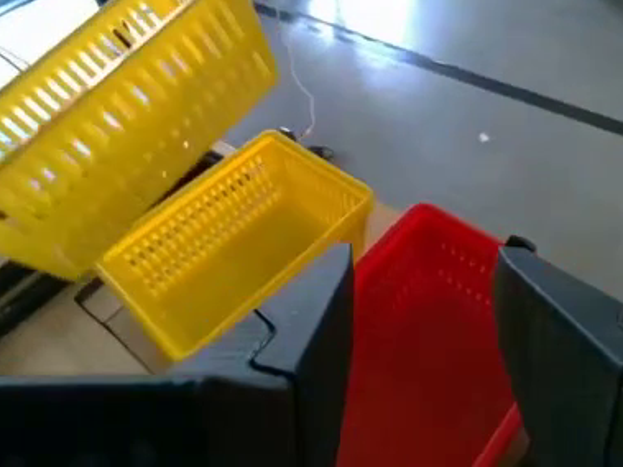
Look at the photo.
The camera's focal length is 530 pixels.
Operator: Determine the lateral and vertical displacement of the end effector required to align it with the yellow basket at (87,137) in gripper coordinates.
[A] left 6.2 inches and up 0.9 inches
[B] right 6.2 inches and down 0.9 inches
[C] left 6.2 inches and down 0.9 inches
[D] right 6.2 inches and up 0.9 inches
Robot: C
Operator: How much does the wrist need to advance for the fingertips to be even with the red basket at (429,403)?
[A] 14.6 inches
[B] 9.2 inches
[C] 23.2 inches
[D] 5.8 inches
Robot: D
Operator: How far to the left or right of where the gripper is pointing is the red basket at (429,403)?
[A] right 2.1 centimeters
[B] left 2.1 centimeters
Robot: A
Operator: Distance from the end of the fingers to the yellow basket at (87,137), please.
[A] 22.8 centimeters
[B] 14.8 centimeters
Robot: A
